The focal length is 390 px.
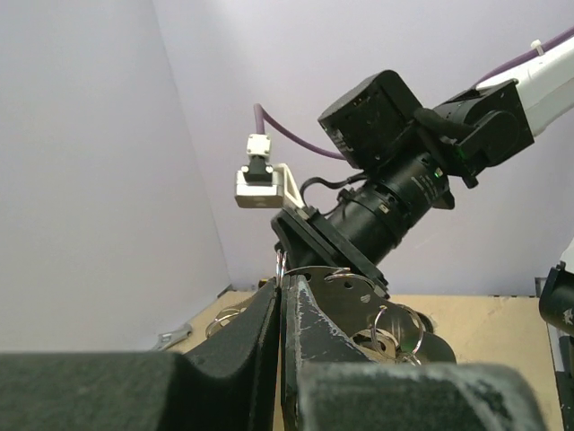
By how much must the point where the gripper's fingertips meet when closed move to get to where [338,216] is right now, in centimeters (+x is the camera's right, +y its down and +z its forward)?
(4.0, -2.4, 14.7)

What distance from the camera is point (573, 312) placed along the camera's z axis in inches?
15.23

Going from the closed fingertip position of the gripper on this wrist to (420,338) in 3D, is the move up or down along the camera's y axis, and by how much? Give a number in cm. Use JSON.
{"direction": "down", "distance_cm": 2.4}

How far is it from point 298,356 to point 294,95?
790mm

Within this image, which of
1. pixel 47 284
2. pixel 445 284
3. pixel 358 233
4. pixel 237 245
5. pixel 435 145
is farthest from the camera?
pixel 237 245

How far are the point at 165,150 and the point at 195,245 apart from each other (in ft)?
0.79

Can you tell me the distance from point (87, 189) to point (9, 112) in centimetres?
17.2

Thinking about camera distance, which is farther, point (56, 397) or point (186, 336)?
point (186, 336)

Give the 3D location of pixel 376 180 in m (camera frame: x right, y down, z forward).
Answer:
(0.070, -0.027, 0.296)

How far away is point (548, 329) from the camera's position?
0.56m

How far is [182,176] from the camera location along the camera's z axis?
957 millimetres

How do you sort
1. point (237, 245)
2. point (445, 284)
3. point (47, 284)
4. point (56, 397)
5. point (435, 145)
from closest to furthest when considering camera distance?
point (56, 397)
point (435, 145)
point (47, 284)
point (445, 284)
point (237, 245)

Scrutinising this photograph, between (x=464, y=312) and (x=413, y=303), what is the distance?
0.327 feet

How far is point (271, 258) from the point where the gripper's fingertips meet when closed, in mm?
849

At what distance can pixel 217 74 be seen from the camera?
89.4cm

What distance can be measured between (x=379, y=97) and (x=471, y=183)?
10.3 cm

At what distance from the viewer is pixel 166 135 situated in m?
0.92

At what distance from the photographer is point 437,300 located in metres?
0.73

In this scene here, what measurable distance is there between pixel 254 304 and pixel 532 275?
0.75 m

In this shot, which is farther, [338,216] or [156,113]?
[156,113]

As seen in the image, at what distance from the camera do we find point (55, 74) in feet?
2.33

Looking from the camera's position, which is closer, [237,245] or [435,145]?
[435,145]

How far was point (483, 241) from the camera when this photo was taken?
718 millimetres

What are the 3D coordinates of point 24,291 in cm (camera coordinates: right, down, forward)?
(-43.0, 12.4, 65.0)

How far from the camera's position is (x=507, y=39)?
0.60 metres

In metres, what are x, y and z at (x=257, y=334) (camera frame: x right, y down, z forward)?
(-0.007, 0.028, 0.092)

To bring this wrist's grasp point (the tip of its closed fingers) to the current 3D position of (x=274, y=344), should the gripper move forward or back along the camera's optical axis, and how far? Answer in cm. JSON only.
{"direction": "back", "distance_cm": 4.0}
